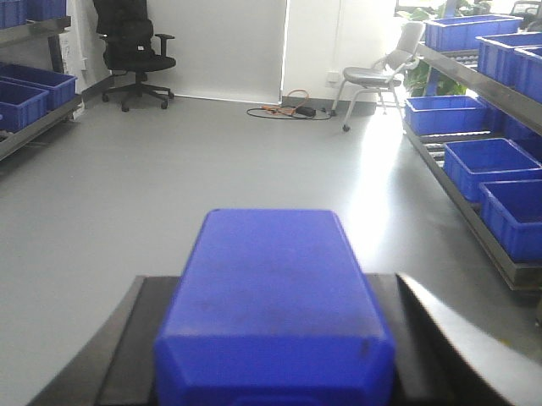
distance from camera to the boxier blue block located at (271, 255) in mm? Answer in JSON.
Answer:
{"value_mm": 97}
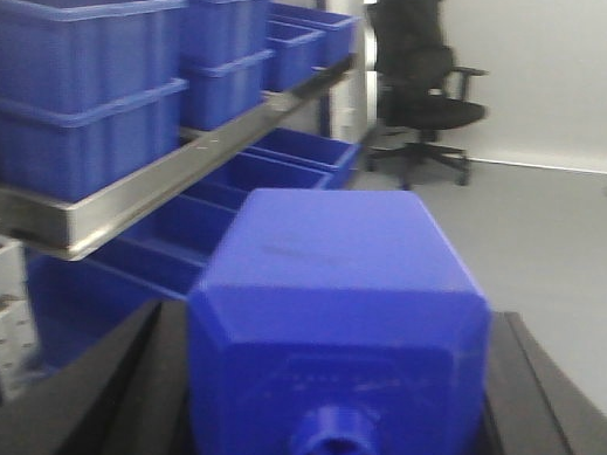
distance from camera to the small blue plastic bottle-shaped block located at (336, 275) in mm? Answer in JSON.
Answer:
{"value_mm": 87}
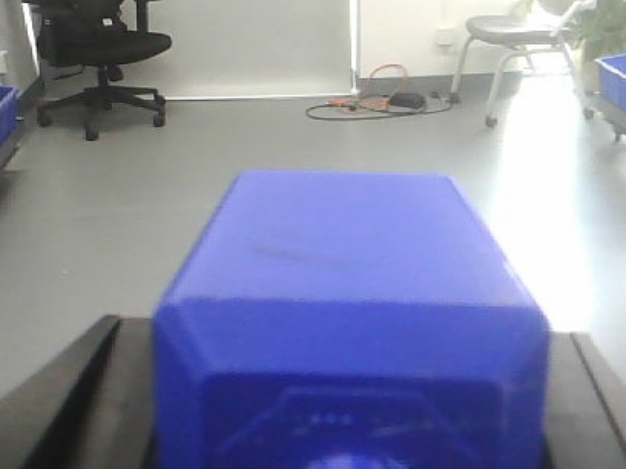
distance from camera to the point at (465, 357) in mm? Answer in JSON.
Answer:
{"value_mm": 75}
